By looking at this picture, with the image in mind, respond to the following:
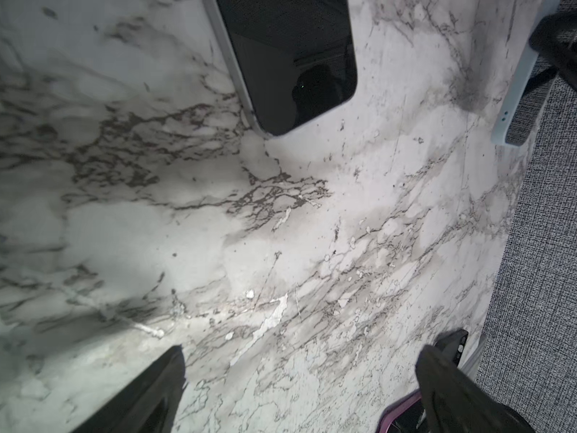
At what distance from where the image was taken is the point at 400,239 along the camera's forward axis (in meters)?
0.224

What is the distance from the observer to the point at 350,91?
0.137 meters

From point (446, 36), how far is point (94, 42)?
0.238 meters

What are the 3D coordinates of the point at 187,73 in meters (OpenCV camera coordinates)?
(-0.039, -0.052, 0.097)

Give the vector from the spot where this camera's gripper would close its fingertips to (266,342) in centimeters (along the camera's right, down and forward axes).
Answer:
(-1.7, 2.2, 5.8)

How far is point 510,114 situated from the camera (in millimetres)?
188

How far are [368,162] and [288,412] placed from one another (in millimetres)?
183

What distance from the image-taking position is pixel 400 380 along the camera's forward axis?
30.3 cm

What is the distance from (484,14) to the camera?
0.734 feet

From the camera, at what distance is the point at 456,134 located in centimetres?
24.5

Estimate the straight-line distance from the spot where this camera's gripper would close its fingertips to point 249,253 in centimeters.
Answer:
5.6

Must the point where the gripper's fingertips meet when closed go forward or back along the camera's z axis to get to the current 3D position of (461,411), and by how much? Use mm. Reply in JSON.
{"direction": "back", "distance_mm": 29}

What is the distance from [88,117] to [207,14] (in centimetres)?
5.6

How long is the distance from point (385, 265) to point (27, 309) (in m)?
0.221

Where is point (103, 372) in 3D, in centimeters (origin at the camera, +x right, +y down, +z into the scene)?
(-7.6, 6.0, 10.1)

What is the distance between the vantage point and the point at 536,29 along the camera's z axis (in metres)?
0.173

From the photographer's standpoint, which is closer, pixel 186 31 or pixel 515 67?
pixel 186 31

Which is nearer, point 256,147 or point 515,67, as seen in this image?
point 256,147

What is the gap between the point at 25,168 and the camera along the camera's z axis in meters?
0.078

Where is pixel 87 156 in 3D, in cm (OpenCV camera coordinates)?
(-6.8, -1.9, 8.5)

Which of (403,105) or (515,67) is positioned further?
(515,67)

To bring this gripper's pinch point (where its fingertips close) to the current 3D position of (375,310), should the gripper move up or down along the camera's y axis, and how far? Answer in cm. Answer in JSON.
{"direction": "down", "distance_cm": 3.1}

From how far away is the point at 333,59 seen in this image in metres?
0.126

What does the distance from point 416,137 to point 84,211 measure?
22.1cm

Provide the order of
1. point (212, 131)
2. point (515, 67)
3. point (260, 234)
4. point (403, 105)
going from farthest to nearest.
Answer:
point (515, 67), point (403, 105), point (260, 234), point (212, 131)

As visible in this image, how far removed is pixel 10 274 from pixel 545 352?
842 millimetres

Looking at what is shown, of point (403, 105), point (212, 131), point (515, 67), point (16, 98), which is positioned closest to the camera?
point (16, 98)
